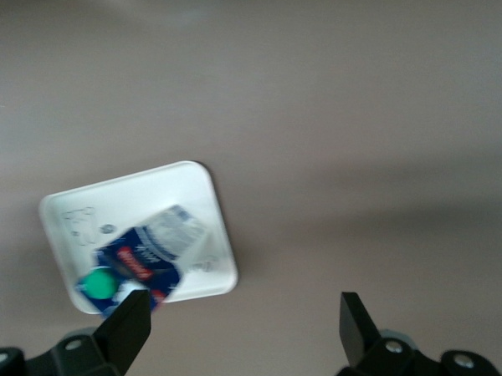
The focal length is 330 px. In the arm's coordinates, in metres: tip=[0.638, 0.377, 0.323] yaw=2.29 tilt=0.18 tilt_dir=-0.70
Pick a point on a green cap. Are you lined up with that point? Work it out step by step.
Green cap: pixel (101, 285)
Spot straight below the gripper: (299, 191)
Error right in the image ≈ -0.181 m
Error up in the image ≈ -0.064 m
Image right, in the arm's axes = (cos(yaw), sin(yaw)) = (cos(2.29), sin(2.29)) = (-0.659, 0.752)
Image up, in the arm's axes = (-sin(yaw), cos(yaw)) = (-0.752, -0.659)
Move = error right × image right + error up × image up = -0.181 × (-0.659, 0.752) + (-0.064) × (-0.752, -0.659) = (0.167, -0.094) m
Goal = tip + move = (0.638, 0.377) + (0.167, -0.094) = (0.805, 0.283) m
Length of the move = √(0.167² + (-0.094)²) = 0.192 m
Lined up (within 0.02 m)? 0.192 ≥ 0.02, so no
